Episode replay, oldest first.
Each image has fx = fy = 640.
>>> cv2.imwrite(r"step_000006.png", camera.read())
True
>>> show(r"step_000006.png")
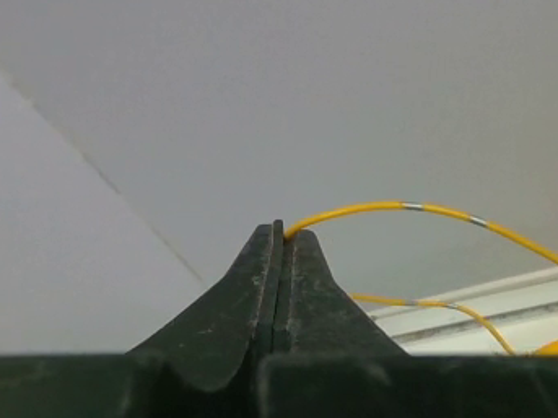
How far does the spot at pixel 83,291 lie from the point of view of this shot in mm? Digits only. 387
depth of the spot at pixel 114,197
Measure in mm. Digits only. 434
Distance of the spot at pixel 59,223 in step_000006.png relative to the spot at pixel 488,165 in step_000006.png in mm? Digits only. 290
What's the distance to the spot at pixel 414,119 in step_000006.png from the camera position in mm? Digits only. 406
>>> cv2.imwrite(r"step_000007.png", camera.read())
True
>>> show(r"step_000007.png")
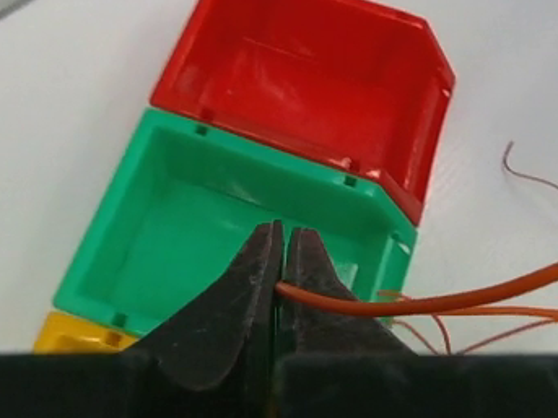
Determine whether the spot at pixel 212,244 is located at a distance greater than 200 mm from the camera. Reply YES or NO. YES
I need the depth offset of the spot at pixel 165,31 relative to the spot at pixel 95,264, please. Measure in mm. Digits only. 123
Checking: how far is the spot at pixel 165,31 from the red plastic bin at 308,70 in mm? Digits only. 109
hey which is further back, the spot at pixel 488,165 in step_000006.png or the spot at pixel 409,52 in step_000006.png spot at pixel 488,165 in step_000006.png
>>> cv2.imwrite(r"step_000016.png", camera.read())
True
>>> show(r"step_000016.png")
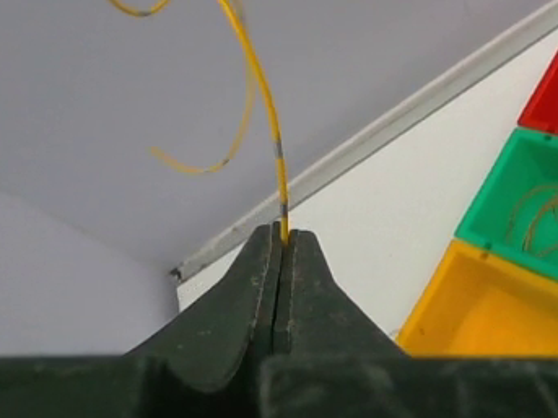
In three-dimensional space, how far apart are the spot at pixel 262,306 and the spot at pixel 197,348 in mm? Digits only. 18
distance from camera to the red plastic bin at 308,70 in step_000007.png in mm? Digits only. 462
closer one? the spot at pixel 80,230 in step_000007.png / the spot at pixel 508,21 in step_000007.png spot at pixel 80,230 in step_000007.png
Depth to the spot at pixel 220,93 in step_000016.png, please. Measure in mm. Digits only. 690
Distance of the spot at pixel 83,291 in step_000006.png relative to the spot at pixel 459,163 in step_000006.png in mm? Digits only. 264
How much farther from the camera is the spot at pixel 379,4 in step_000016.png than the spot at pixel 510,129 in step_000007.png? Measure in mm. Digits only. 185
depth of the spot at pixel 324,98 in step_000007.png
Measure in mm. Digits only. 457
